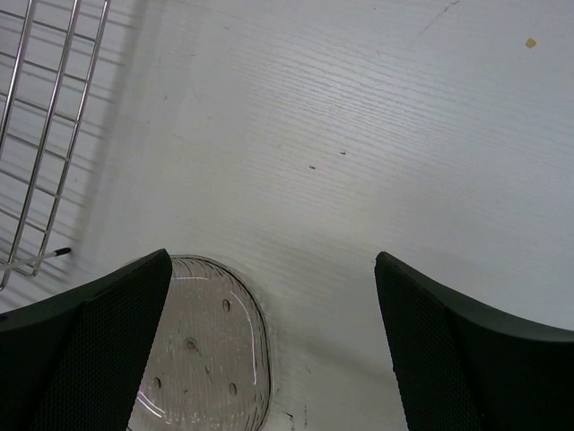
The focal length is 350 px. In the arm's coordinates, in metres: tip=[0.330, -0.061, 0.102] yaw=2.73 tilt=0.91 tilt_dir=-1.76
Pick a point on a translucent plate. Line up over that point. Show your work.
Translucent plate: pixel (206, 381)
Spot straight below the gripper: (316, 243)
Gap right in the image ≈ -0.084 m
Gap up in the image ≈ -0.108 m
Image right, in the arm's axes = (cos(yaw), sin(yaw)) = (cos(2.73), sin(2.73)) = (-0.916, 0.400)
Image up, in the arm's axes = (-sin(yaw), cos(yaw)) = (-0.400, -0.916)
Move = gap right × image right + gap up × image up = -0.084 × (-0.916, 0.400) + (-0.108) × (-0.400, -0.916) = (0.120, 0.065) m
Goal = tip + move = (0.330, -0.061) + (0.120, 0.065) = (0.450, 0.004) m
Distance to move = √(0.120² + 0.065²) = 0.136 m
Lined up to begin with (within 0.02 m)? 0.136 ≥ 0.02, so no
